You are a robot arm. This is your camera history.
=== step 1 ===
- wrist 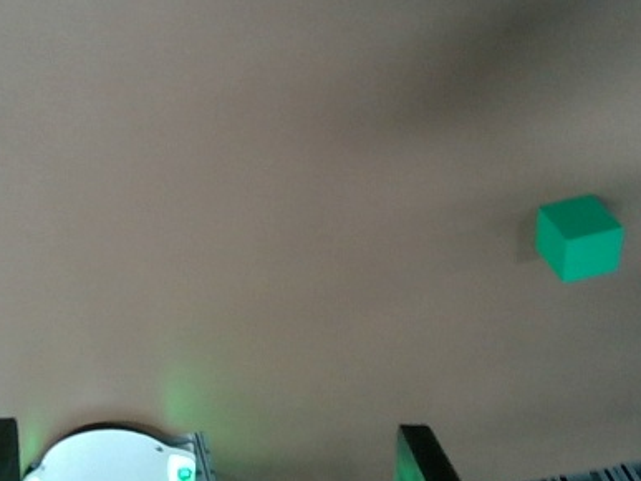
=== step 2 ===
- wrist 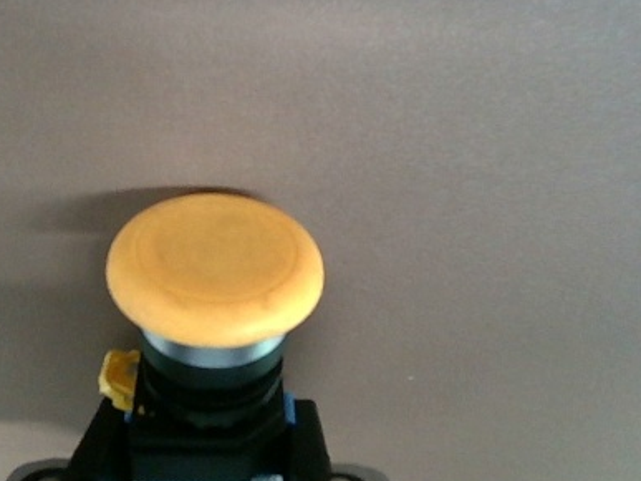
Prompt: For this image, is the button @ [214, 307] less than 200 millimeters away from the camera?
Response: Yes.

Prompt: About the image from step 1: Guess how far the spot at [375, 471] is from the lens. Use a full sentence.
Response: The camera is separated from the spot at [375, 471] by 806 millimeters.

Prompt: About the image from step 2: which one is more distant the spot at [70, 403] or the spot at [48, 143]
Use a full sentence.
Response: Of the spot at [70, 403] and the spot at [48, 143], the more remote from the camera is the spot at [70, 403].

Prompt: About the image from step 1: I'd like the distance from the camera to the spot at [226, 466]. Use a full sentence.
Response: Seen from the camera, the spot at [226, 466] lies at a depth of 742 millimeters.

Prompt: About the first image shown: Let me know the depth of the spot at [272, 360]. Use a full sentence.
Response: The spot at [272, 360] lies at roughly 645 millimeters from the camera.

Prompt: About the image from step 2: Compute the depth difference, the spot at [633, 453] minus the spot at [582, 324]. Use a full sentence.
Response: Relative to the spot at [582, 324], the spot at [633, 453] is further back by 37 millimeters.

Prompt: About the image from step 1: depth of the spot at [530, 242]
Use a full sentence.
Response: From where the picture was taken, the spot at [530, 242] is about 616 millimeters away.

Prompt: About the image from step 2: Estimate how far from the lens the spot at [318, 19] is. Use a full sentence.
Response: The estimated depth of the spot at [318, 19] from the camera is 113 millimeters.

